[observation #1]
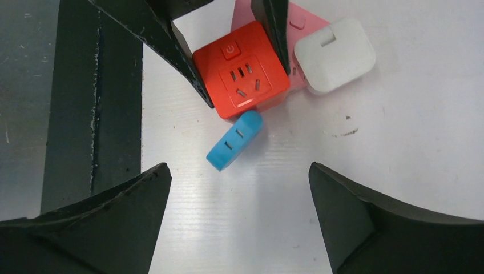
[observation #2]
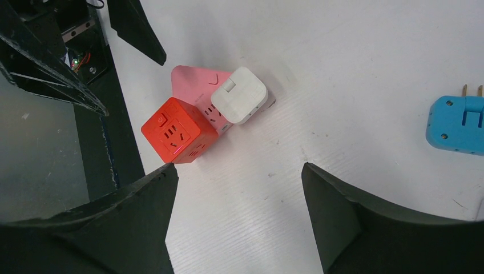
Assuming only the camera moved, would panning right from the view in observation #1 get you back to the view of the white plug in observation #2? Yes.
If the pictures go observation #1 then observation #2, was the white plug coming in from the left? No.
